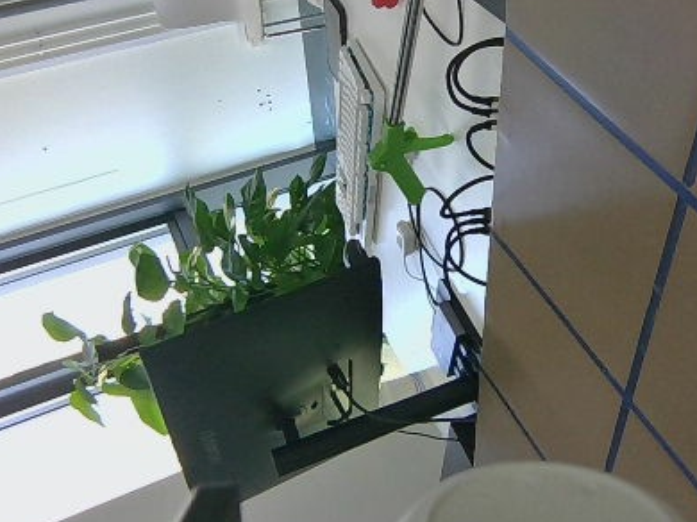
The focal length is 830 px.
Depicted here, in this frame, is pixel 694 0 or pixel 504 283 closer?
pixel 694 0

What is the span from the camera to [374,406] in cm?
133.6

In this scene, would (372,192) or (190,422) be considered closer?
(190,422)

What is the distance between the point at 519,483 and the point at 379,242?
140.3 centimetres

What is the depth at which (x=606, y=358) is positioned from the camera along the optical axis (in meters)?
0.74

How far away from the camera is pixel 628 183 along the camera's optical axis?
1.983 ft

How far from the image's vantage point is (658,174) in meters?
0.57

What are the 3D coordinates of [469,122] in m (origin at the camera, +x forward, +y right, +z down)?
(0.972, 0.144, -0.165)

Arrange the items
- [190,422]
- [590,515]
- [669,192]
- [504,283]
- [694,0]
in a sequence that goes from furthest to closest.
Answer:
1. [190,422]
2. [504,283]
3. [669,192]
4. [694,0]
5. [590,515]

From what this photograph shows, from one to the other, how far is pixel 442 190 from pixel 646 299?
1.699 ft

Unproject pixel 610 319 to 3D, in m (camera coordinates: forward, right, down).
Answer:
(0.704, 0.226, 0.051)

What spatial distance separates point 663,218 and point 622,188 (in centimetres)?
4.8

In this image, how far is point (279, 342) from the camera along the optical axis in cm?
111.2

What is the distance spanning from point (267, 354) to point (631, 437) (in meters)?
0.52

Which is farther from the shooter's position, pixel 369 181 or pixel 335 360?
pixel 369 181

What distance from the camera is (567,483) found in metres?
0.15

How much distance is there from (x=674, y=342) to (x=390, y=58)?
0.69 m

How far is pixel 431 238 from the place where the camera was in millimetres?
1235

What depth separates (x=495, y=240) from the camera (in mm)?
878

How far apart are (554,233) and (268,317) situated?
0.45 meters

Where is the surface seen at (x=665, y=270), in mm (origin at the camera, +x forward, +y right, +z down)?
(599, 236, 8)

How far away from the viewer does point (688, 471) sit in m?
0.67

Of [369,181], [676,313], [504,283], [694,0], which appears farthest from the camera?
[369,181]
